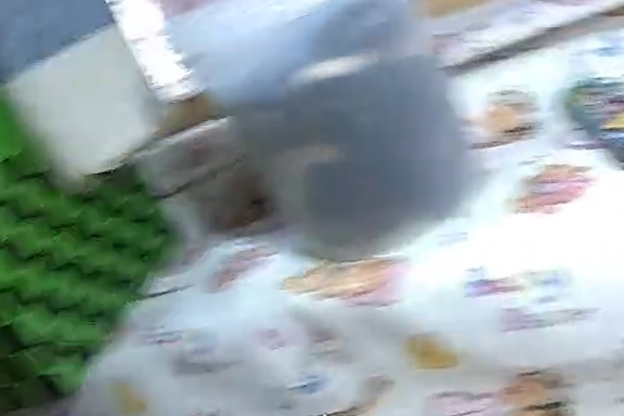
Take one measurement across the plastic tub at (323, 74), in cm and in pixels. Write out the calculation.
True size ≈ 7.3 cm
Edge pixels: (248, 153), (430, 52)
Size in pixels = √((430 − 248)² + (153 − 52)²) = 208 px
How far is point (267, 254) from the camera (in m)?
0.28
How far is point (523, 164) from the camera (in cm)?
24.3
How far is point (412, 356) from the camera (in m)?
0.23
